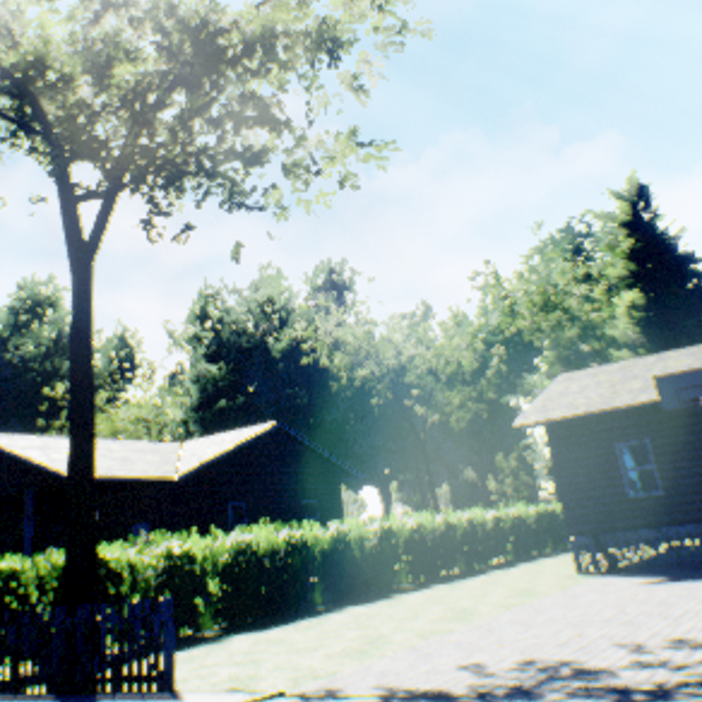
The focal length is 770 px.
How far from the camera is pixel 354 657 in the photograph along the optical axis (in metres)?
13.8

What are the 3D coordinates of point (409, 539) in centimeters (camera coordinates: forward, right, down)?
(3135, 215, 684)

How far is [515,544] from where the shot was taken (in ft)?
131

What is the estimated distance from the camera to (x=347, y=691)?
35.8 feet

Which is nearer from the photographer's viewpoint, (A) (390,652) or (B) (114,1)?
(A) (390,652)

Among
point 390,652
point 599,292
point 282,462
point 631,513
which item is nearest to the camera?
point 390,652

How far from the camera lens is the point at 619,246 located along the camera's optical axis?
5938cm

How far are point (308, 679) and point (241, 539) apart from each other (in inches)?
437

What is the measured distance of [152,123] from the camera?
18.3 metres

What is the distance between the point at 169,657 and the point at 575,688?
231 inches

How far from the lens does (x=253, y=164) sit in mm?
19783

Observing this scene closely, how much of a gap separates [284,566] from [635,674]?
15.8 metres

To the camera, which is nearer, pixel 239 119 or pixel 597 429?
pixel 239 119

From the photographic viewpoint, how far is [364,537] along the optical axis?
1118 inches

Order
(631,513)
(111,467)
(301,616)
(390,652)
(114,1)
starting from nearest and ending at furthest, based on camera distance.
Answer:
(390,652) → (114,1) → (301,616) → (631,513) → (111,467)

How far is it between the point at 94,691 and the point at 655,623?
29.0ft

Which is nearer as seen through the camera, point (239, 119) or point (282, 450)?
point (239, 119)

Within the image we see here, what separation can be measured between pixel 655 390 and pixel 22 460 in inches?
795

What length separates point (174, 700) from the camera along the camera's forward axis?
36.3ft

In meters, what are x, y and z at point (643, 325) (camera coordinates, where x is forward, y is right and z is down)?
(55.44, 20.33, -2.28)

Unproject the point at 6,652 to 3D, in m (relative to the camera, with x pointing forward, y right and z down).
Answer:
(14.15, -5.99, 5.02)

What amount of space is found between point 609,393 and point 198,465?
14.5 m

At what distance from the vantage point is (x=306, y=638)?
17337mm
